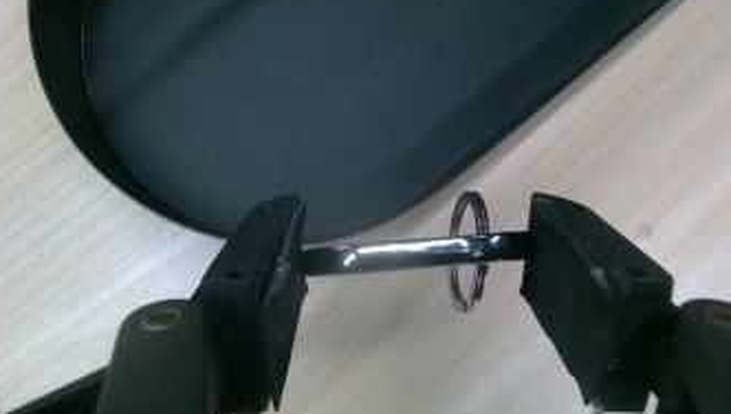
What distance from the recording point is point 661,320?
0.07 metres

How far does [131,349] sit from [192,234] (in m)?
0.12

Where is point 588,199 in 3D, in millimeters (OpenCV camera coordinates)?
(88, -3, 187)

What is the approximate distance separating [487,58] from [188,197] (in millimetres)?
125

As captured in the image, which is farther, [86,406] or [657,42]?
[657,42]

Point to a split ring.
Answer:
(459, 296)

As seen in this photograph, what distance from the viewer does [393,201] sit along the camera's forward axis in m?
0.18

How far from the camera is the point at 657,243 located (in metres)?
0.19

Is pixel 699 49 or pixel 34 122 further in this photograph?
pixel 699 49

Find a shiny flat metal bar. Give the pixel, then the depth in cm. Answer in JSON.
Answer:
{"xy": [388, 256], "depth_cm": 9.8}

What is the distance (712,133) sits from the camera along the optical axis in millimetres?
195

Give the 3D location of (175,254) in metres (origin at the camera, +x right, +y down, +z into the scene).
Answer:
(-0.068, 0.017, 0.172)

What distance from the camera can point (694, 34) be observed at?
197 mm

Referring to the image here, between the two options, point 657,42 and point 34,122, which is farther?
point 657,42

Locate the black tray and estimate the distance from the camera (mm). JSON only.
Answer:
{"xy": [56, 102], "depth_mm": 146}

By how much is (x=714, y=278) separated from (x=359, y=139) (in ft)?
0.50

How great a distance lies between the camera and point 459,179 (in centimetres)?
18.3

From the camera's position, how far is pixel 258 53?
0.18 m

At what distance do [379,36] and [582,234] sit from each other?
0.12 meters

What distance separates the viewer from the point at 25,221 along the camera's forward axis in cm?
16.8
